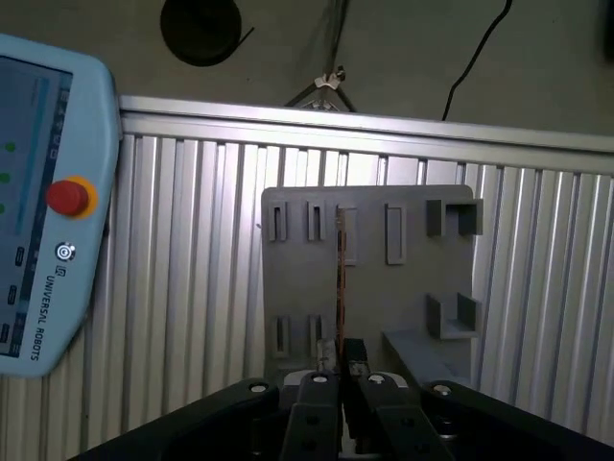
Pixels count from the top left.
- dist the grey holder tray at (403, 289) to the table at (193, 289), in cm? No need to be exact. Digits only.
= 21
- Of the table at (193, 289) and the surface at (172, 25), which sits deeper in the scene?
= surface at (172, 25)
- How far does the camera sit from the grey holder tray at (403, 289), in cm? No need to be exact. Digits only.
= 37
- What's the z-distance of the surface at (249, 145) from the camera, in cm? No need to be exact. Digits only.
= 37
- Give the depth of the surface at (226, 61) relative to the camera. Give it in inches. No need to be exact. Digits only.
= 45
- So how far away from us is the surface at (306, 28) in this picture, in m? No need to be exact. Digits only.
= 1.15
